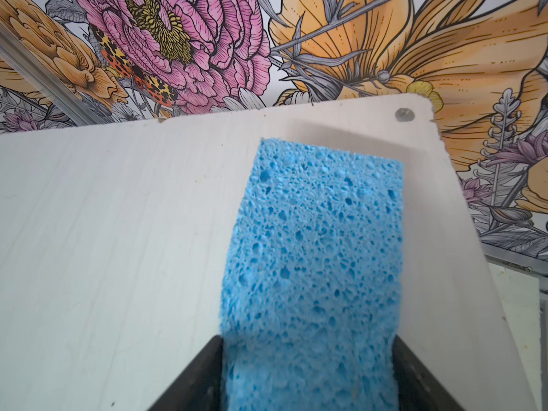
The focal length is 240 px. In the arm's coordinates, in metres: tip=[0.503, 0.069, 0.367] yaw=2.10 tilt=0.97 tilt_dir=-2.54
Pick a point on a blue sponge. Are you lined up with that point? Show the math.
Blue sponge: at (312, 286)
Going straight down, the gripper lands at: (301, 347)
Gap right in the picture ≈ 0.006 m
Gap up in the picture ≈ 0.018 m
Picture right, in the arm's axes = (cos(yaw), sin(yaw)) = (cos(2.10), sin(2.10)) = (-0.505, 0.863)
Picture up, in the arm's axes = (-sin(yaw), cos(yaw)) = (-0.863, -0.505)
Move = gap right · picture right + gap up · picture up = 0.006 · (-0.505, 0.863) + 0.018 · (-0.863, -0.505) = (-0.019, -0.004) m
Goal = tip + move = (0.503, 0.069) + (-0.019, -0.004) = (0.484, 0.065) m
Length of the move = √((-0.019)² + (-0.004)²) = 0.019 m
Lined up (within 0.02 m)? 0.019 < 0.02, so yes
